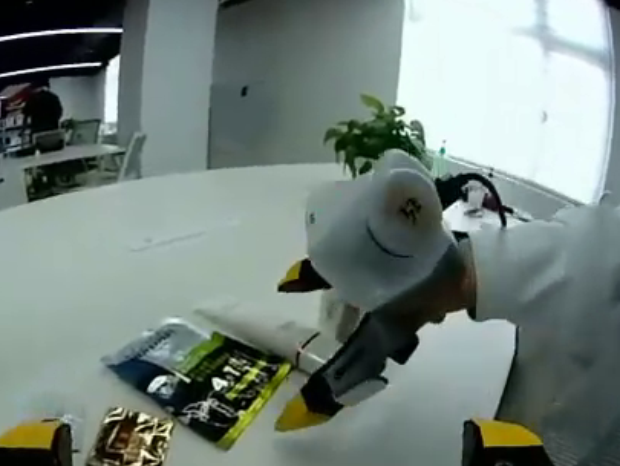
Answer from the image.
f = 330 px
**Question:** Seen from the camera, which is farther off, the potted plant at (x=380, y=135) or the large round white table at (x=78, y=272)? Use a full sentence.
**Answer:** As for the potted plant at (x=380, y=135) and the large round white table at (x=78, y=272), the farther away is the potted plant.

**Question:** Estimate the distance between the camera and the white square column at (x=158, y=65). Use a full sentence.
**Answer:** From the look of it, the white square column at (x=158, y=65) is 244.0 cm from the camera.

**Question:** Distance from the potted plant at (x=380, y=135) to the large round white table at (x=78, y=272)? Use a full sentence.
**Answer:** The large round white table at (x=78, y=272) and the potted plant at (x=380, y=135) are 94.4 cm apart.

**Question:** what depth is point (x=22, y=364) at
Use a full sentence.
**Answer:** The distance from the camera to point (x=22, y=364) is 22.2 cm.

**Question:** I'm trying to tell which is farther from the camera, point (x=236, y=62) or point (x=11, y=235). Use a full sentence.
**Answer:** Comparing how far point (x=236, y=62) and point (x=11, y=235) are from the camera, the farther is point (x=236, y=62).

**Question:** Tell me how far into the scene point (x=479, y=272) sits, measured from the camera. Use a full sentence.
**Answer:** From the viewpoint of this photo, point (x=479, y=272) is 17.2 cm away.

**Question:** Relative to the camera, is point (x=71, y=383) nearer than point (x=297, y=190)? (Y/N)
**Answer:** Y.

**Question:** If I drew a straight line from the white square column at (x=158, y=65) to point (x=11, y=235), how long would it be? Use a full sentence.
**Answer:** The vector from the white square column at (x=158, y=65) to point (x=11, y=235) has a length of 255.5 cm.

